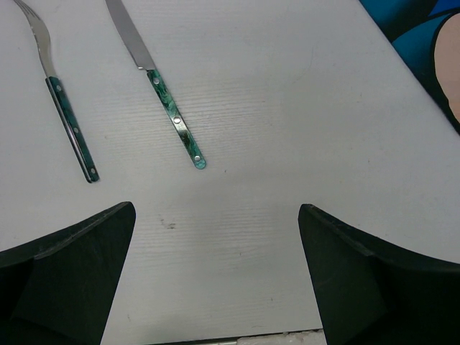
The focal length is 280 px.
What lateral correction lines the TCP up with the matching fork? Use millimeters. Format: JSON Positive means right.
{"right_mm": -192}
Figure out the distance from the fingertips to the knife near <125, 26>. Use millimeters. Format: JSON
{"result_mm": 247}
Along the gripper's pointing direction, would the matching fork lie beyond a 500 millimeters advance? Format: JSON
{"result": false}
